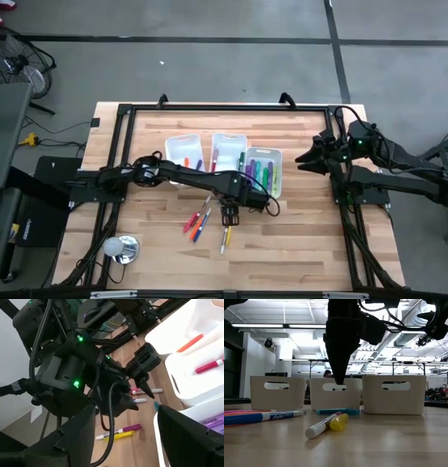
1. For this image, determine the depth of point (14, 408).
2.988 metres
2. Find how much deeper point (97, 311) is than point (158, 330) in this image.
0.510 metres
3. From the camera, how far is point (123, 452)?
0.426 metres
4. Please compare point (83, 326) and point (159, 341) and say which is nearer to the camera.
point (159, 341)
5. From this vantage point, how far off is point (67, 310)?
0.261 metres
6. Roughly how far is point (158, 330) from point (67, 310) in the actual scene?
0.331 metres
